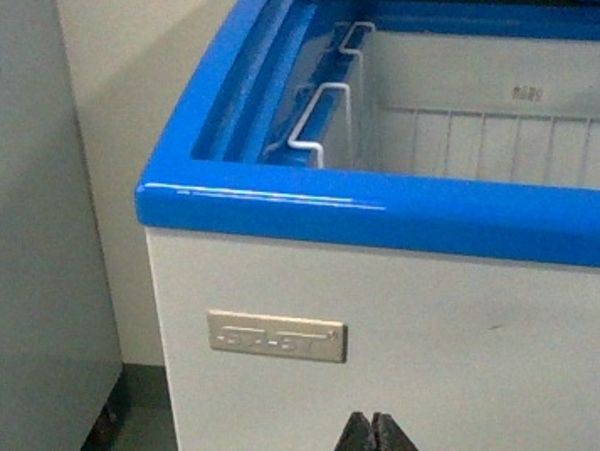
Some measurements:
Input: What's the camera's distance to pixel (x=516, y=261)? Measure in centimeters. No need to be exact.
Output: 29
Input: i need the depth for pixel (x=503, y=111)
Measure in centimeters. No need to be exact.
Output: 80
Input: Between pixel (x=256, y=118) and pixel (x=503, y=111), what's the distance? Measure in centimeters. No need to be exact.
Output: 48
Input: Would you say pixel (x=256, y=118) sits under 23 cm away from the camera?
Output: No
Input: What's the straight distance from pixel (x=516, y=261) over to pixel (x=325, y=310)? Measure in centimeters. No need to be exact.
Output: 9
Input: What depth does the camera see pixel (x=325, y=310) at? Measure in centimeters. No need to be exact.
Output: 32
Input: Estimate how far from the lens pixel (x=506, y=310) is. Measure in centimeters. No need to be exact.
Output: 30
